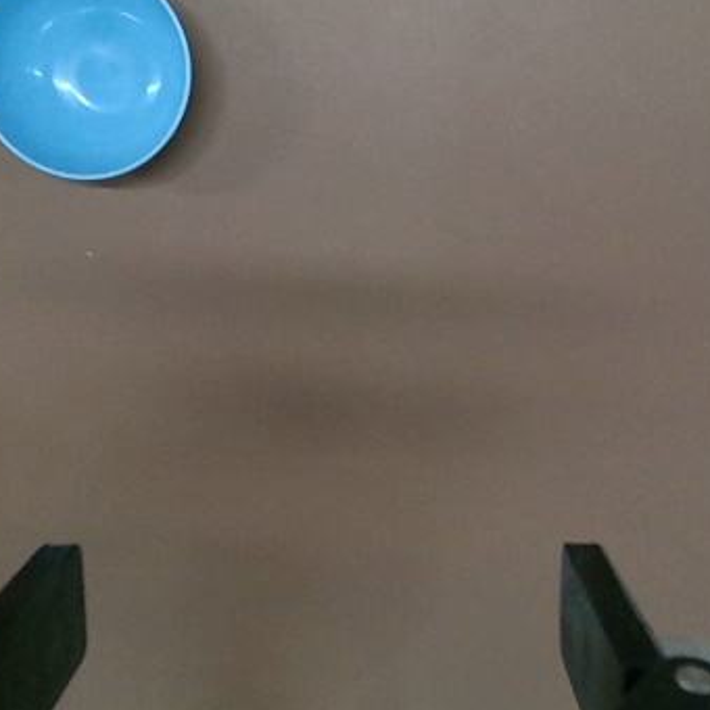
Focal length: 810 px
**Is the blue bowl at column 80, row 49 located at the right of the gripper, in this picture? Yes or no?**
no

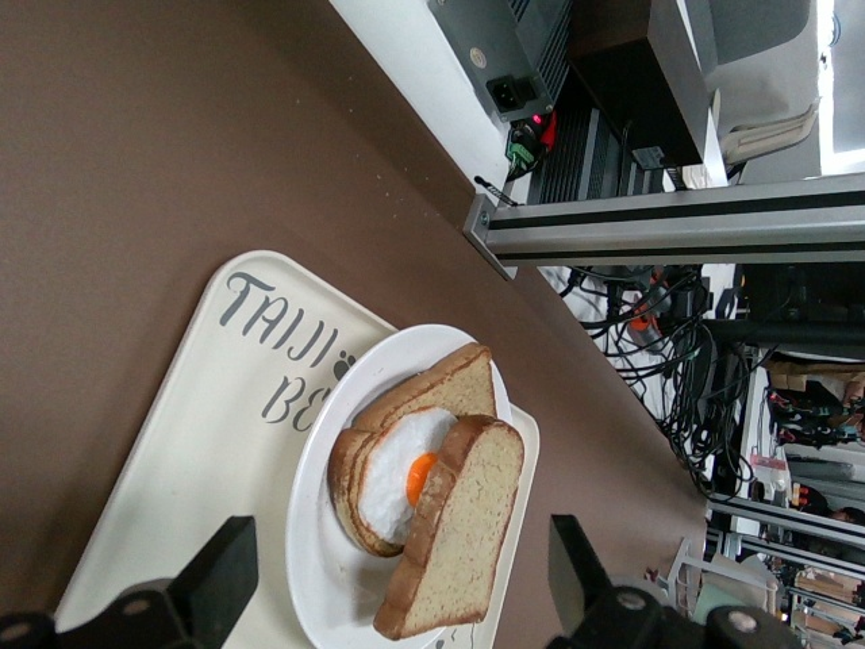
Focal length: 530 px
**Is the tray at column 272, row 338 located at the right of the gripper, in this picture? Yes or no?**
no

